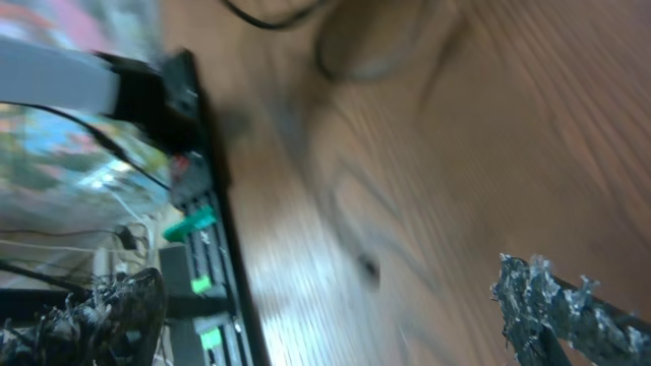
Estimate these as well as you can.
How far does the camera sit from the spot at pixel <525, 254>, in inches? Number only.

12.3

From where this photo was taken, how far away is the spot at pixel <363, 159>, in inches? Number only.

16.0

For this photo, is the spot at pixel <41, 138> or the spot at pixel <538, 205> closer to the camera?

spot at pixel <538, 205>

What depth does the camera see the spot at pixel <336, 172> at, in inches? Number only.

16.3

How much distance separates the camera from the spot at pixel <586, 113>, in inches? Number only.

13.1

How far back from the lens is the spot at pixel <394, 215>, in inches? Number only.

14.6

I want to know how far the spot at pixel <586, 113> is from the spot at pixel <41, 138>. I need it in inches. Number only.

57.1

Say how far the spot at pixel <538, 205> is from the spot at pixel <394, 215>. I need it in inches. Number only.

5.6

